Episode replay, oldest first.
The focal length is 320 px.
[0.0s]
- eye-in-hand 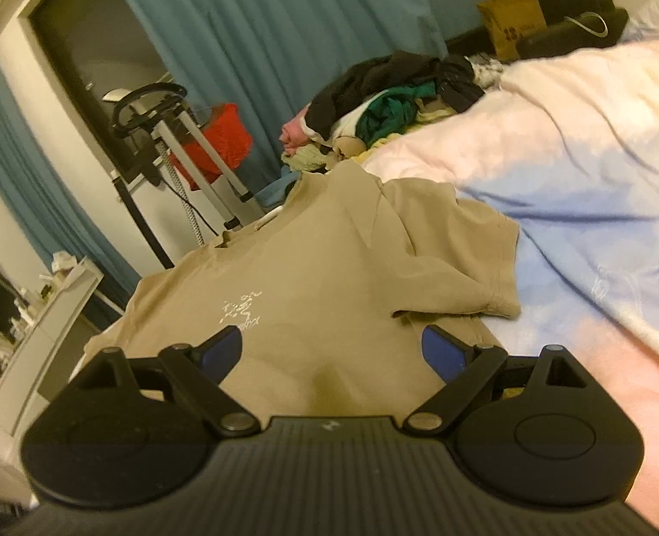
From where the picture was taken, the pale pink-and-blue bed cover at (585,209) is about 18.9 cm away.
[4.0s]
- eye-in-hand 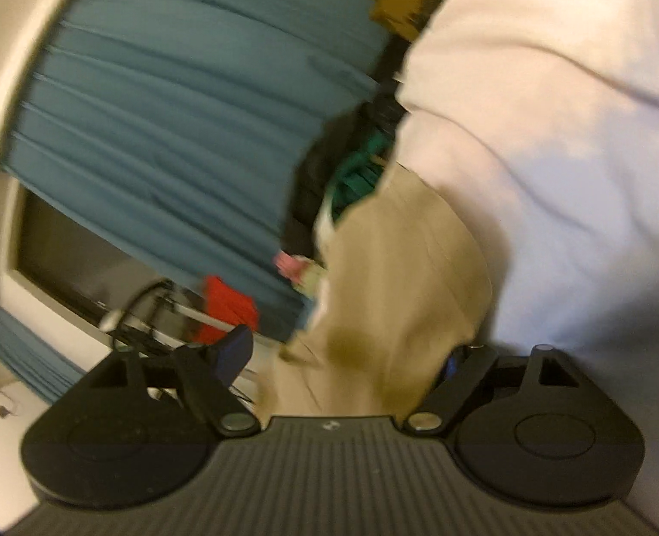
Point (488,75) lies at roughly 12.9 cm from the camera.
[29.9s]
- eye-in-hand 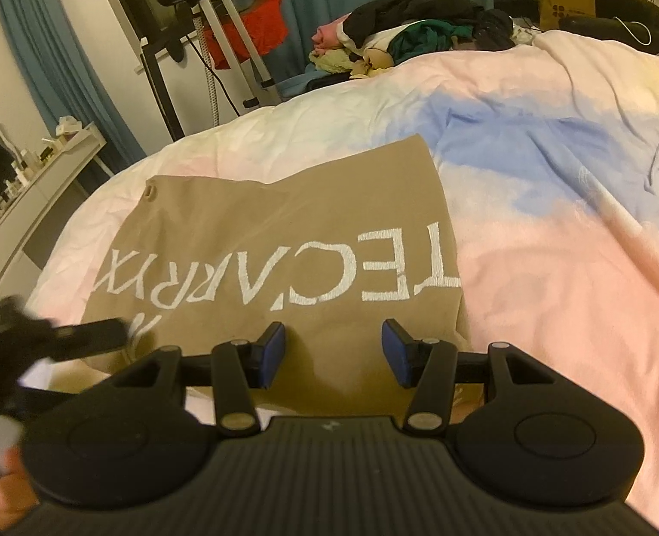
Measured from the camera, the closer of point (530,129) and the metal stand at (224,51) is point (530,129).
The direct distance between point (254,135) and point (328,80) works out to 72.7 cm.
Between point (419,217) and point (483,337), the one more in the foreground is point (483,337).
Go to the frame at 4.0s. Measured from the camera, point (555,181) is 9.0 cm away.
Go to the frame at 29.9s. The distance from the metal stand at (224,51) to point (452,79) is 73.4 cm.
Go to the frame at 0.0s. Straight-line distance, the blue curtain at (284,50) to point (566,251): 131.5 cm.
